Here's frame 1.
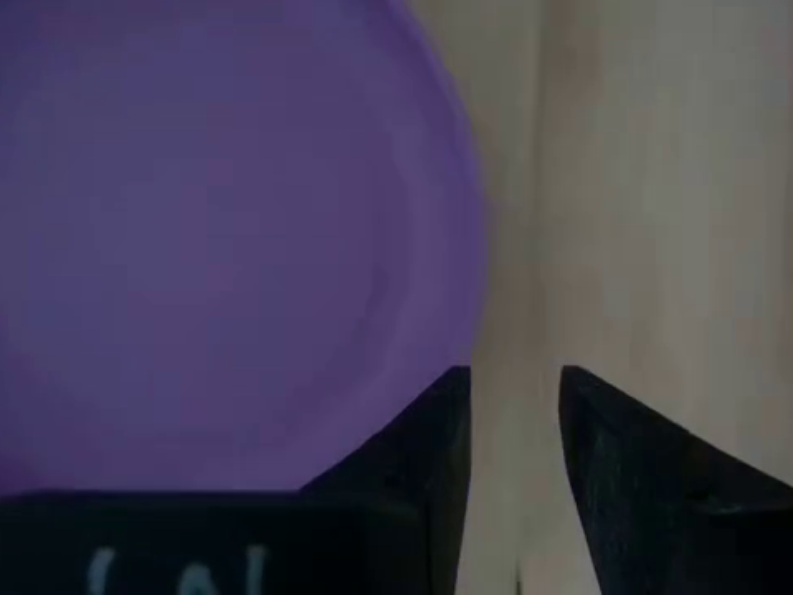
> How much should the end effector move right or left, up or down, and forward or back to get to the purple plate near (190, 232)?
Should be 11.4cm to the left, 1.3cm up and 9.4cm forward.
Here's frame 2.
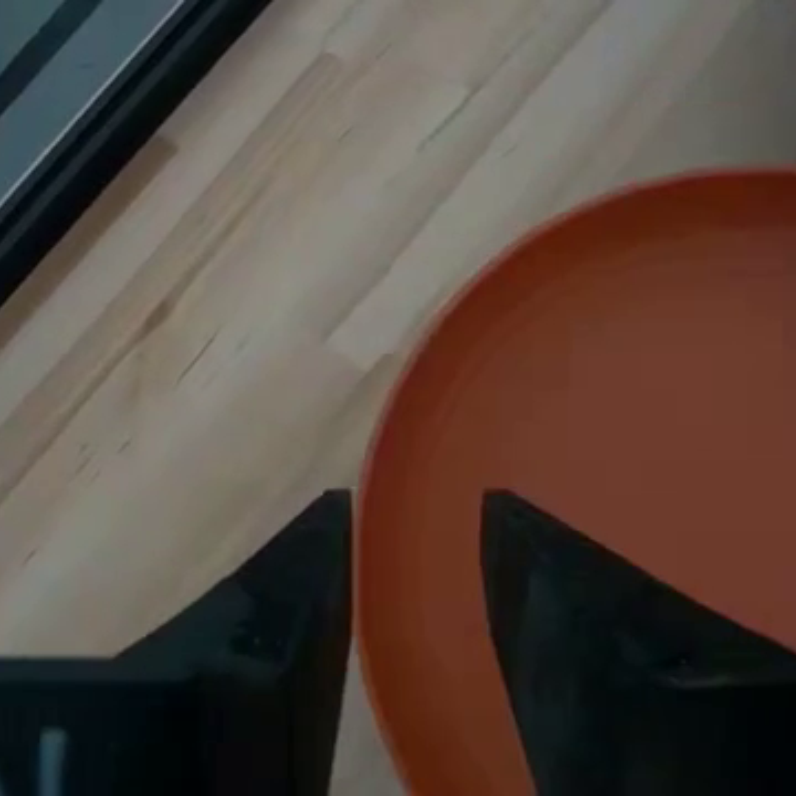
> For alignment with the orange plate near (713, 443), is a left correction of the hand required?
No
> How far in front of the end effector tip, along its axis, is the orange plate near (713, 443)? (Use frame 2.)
Around 8.4cm forward.
